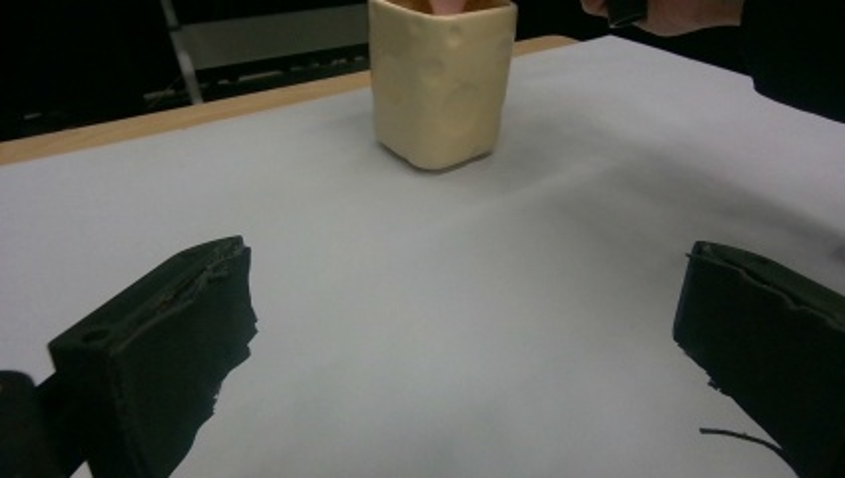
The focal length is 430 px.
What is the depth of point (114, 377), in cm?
5.3
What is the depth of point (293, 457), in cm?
16.9
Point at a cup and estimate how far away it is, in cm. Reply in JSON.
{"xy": [439, 54], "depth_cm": 27.0}
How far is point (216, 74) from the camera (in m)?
1.59
